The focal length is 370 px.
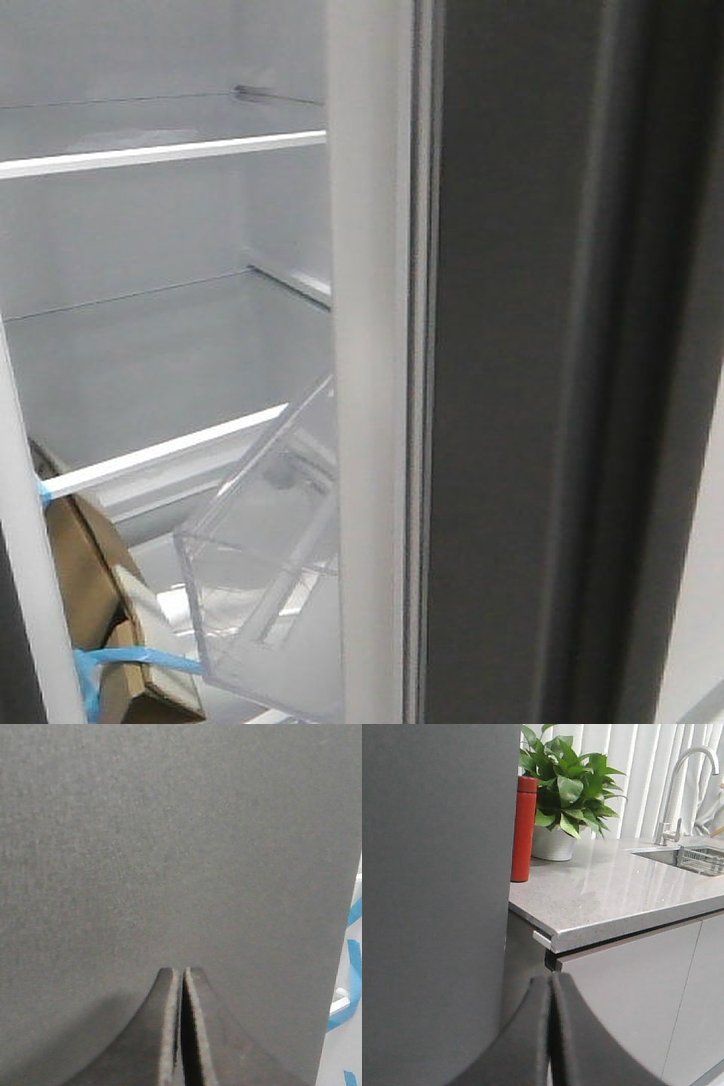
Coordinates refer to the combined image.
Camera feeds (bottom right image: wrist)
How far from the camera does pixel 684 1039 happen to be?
1131 mm

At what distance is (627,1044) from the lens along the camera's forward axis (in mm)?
927

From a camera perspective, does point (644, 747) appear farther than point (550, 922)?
Yes

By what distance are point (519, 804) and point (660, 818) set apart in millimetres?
1093

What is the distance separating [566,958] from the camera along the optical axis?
0.677m

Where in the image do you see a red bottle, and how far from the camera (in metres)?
(524, 830), 0.818 metres

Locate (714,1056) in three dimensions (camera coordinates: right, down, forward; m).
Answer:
(0.621, 0.547, 1.345)

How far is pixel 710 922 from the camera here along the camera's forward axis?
976 millimetres

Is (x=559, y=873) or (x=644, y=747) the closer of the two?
(x=559, y=873)

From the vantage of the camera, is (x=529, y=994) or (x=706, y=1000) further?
(x=706, y=1000)

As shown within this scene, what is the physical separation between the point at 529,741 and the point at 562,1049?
1.084 metres

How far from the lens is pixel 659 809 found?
1.669 meters

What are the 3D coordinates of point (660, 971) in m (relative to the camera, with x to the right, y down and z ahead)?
(0.286, 0.161, 0.901)

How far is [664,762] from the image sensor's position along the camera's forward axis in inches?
61.76

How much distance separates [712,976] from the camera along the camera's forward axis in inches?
43.22

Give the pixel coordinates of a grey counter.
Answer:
(632, 891)

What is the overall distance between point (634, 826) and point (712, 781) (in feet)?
1.986

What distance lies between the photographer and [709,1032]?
48.59 inches

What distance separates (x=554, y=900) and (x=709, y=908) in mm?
435
